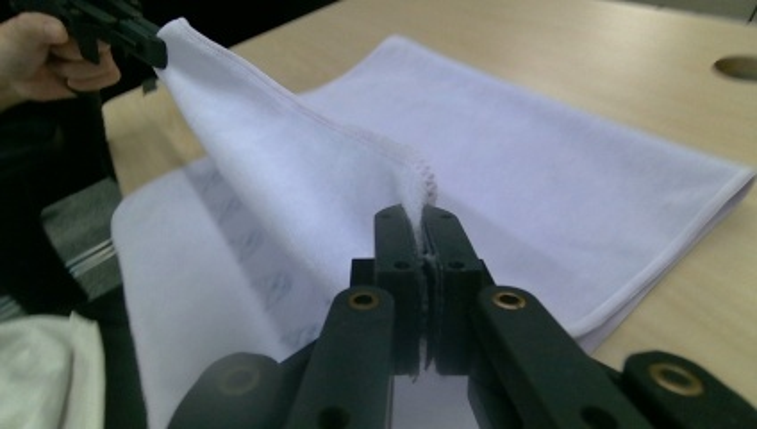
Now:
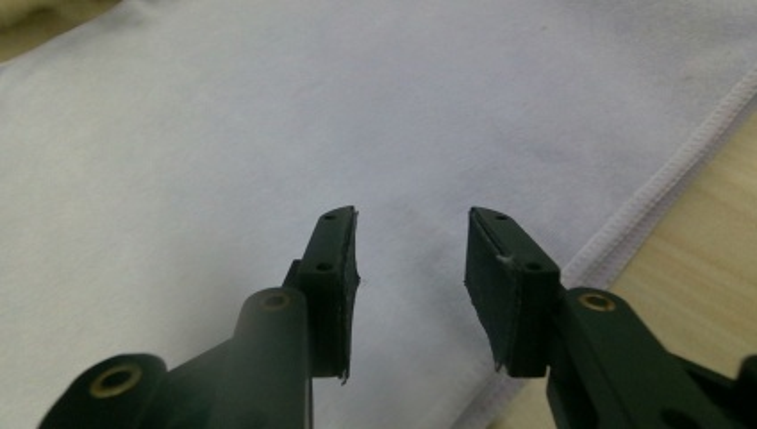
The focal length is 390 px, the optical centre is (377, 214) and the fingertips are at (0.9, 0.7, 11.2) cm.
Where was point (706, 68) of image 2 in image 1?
[678, 201]
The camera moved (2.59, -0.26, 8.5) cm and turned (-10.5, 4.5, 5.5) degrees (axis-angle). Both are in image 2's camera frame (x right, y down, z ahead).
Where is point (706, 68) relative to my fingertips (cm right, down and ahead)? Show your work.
In image 1: (678, 201)
Lens distortion: small
Without the rotation = (678, 201) rotated by (10.5, -4.5, -5.5) degrees = (634, 104)
Parallax in x = 634 − 706 = -72 px
Pixels from centre = 634 − 377 = 257 px
Depth = (focal length × move right − pixels from centre × move ahead) / parallax = (390 × 2.59 − 257 × 8.5) / (-72) = (1010.1 − 2184.5) / (-72) = -1174.4 / (-72) = 16.3 cm
Right of the camera = (x − centre x) × depth / focal length = (706 − 377) × 16.3 / 390 = 13.8 cm
Down from the camera = (y − centre y) × depth / focal length = (68 − 214) × 16.3 / 390 = -6.1 cm
From the fingertips = (right, down, depth) − fingertips = (13.8, -6.1, 16.3) − (0.9, 0.7, 11.2) = (12.9, -6.8, 5.1) cm
Between the fingers? no
